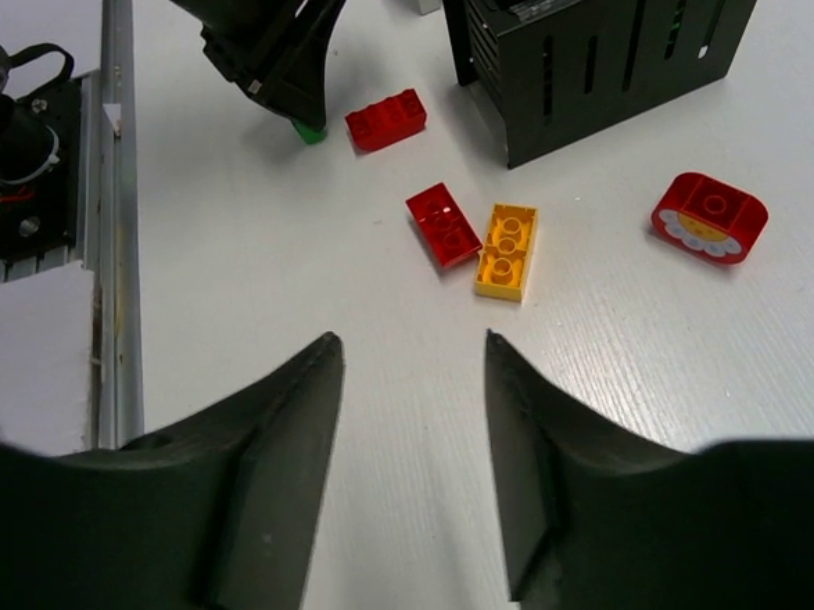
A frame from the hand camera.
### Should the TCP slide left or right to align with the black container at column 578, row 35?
Right, judging by the image.

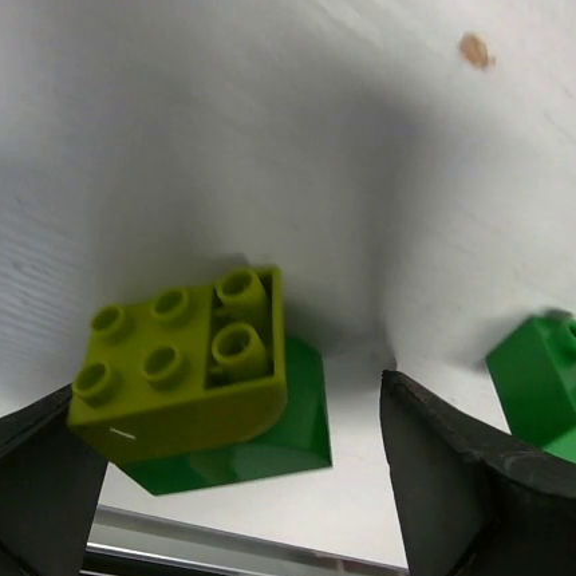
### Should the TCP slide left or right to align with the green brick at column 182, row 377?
Left, judging by the image.

